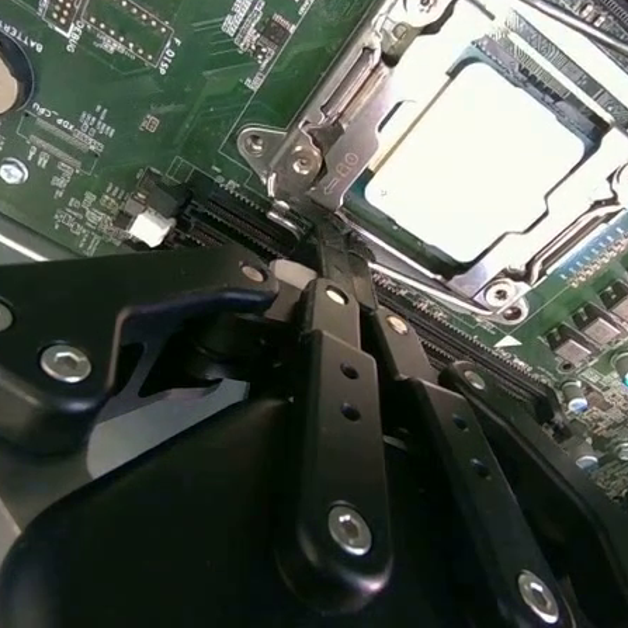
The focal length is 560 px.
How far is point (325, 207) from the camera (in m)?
0.148
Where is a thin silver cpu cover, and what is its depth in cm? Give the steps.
Pixel: (481, 160)
Edge pixels: (423, 239), (532, 97)
Span in the image = √((532 - 423)² + (239 - 97)²) = 179 px
Real span ≈ 4.3 cm
Depth = focal length × real span / span in the image = 560 × 4.3 / 179 = 13.5 cm
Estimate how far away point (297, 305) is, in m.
0.117
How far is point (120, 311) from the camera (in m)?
0.084
